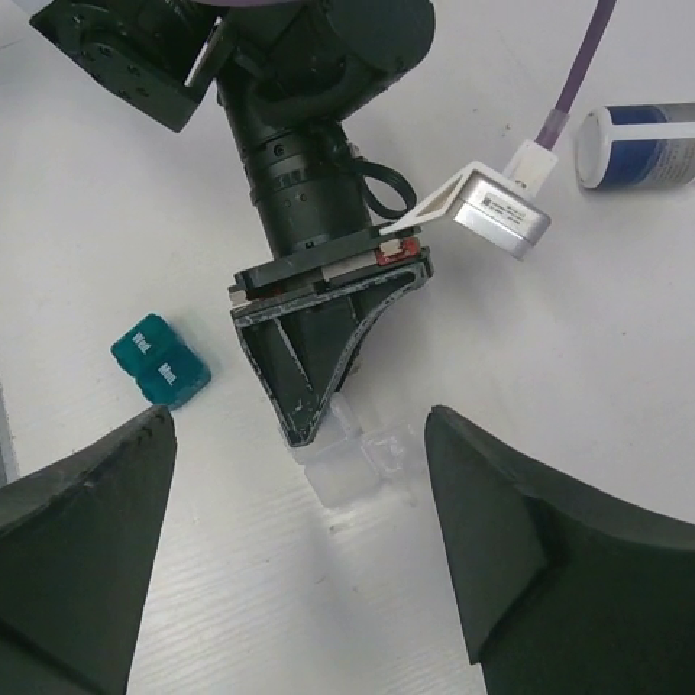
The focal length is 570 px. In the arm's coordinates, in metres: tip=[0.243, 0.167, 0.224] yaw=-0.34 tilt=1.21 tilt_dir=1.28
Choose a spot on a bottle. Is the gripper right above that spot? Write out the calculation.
Bottle: at (656, 145)
Spot straight below the gripper: (348, 487)
Error right in the picture ≈ 0.196 m
Error up in the picture ≈ 0.198 m
Picture right, in the arm's axes = (cos(yaw), sin(yaw)) = (cos(-0.34), sin(-0.34)) = (0.943, -0.333)
Picture up, in the arm's axes = (-sin(yaw), cos(yaw)) = (0.333, 0.943)
Move = error right × picture right + error up × picture up = 0.196 × (0.943, -0.333) + 0.198 × (0.333, 0.943) = (0.251, 0.121) m
New position = tip + move = (0.243, 0.167) + (0.251, 0.121) = (0.494, 0.288) m
Distance to move = √(0.251² + 0.121²) = 0.279 m
Lined up (within 0.02 m)? 0.279 ≥ 0.02, so no
